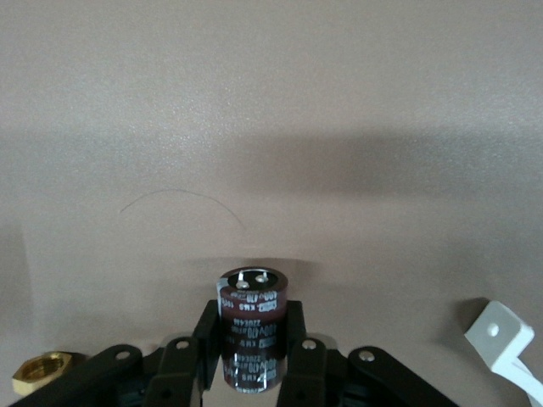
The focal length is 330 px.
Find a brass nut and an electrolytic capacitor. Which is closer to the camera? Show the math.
Brass nut: at (41, 371), depth: about 17.4 cm
Electrolytic capacitor: at (251, 326), depth: about 13.0 cm
Comparison: 13.0 < 17.4
Answer: electrolytic capacitor
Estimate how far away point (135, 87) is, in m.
0.16
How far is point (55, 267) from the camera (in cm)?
17.8
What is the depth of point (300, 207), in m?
0.16
